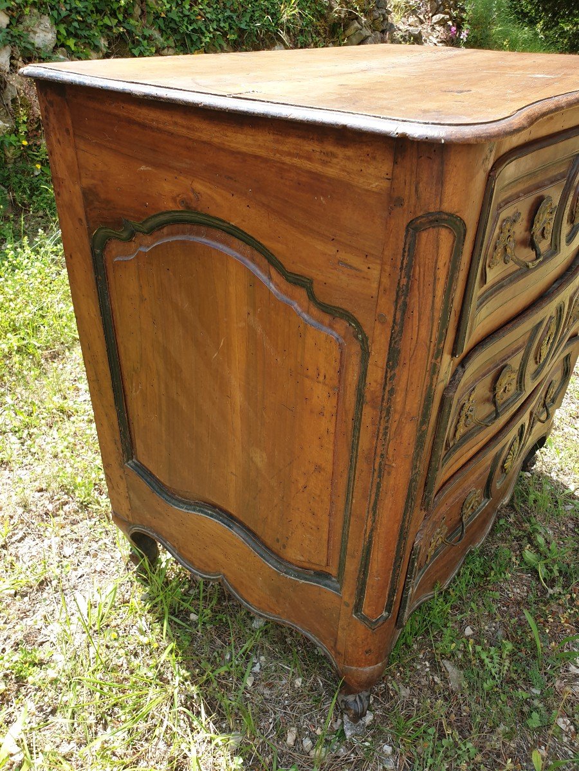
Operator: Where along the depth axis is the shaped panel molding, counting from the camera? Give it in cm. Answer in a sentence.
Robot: The camera is 112.9 centimeters from the shaped panel molding.
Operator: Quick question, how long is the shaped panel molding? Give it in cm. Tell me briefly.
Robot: 55.0 centimeters or so.
